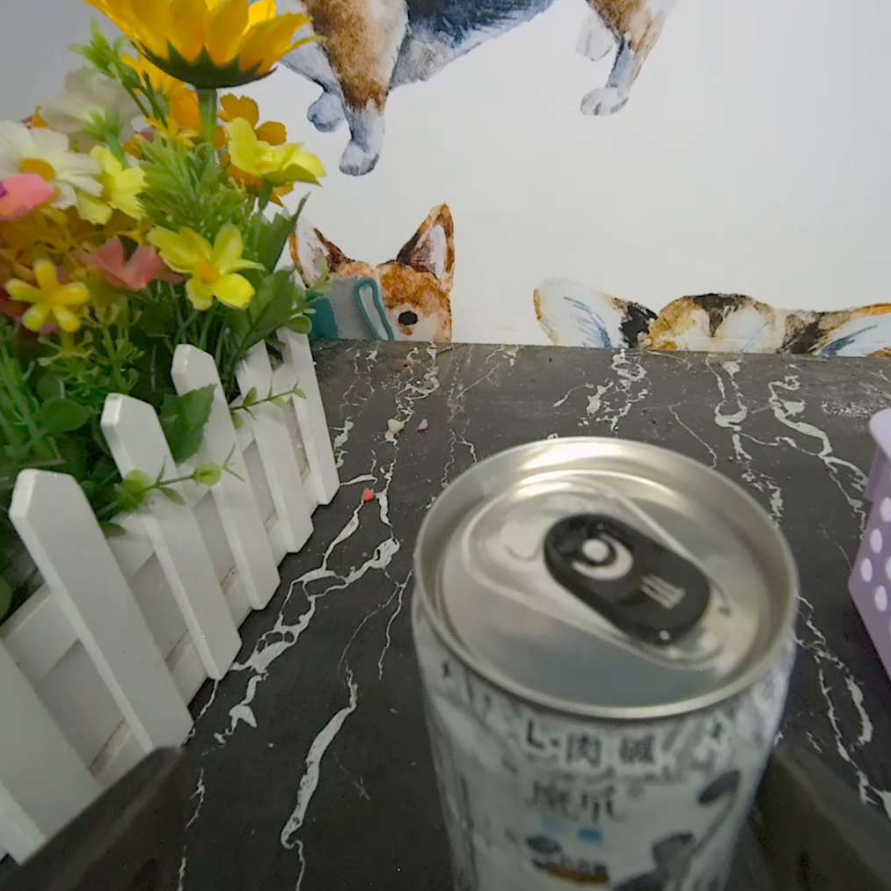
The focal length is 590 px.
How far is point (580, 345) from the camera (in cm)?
51.6
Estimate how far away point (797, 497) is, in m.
0.323
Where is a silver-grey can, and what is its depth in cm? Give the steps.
Pixel: (607, 799)
Edges: (427, 711), (781, 711)
Size in pixels = 781 - 427 = 354 px
Real size ≈ 4.5 cm
Depth = focal length × real size / size in pixels = 590 × 4.5 / 354 = 7.5 cm
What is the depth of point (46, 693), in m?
0.170
